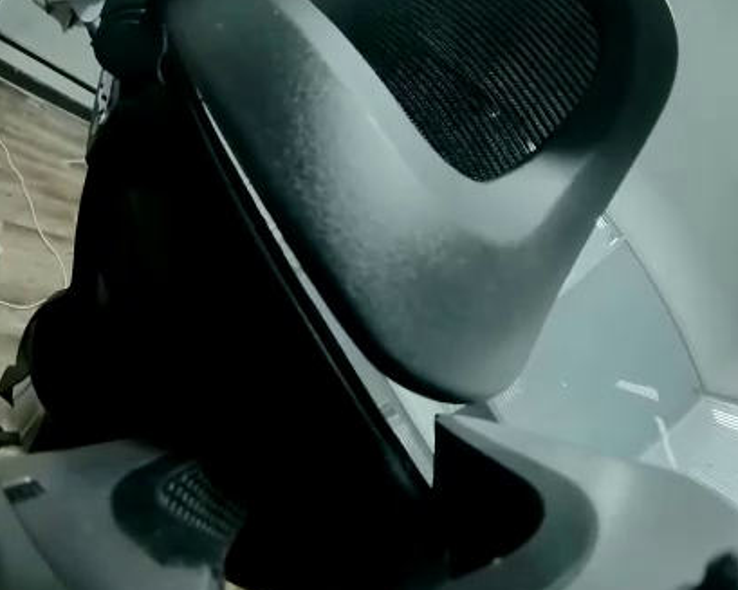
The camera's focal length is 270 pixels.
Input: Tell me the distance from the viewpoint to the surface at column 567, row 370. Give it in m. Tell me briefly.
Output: 1.51 metres or so.
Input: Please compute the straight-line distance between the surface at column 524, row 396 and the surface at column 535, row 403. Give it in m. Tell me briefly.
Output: 0.09 metres or so.
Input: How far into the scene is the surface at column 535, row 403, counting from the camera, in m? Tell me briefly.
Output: The camera is 1.54 metres from the surface at column 535, row 403.
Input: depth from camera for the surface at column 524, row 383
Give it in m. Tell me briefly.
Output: 1.58 metres.
